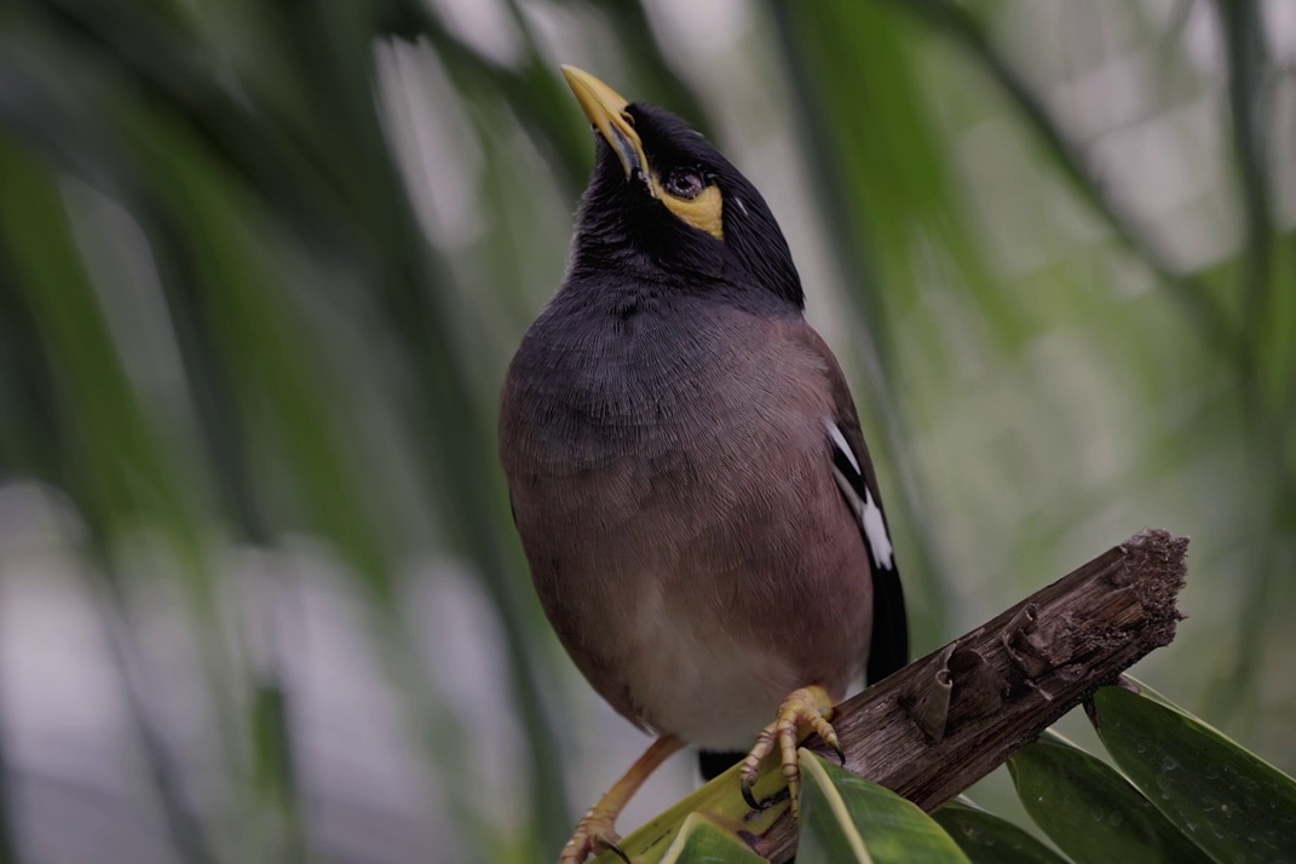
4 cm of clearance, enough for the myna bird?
No.
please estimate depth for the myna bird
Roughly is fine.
Roughly 42 cm.
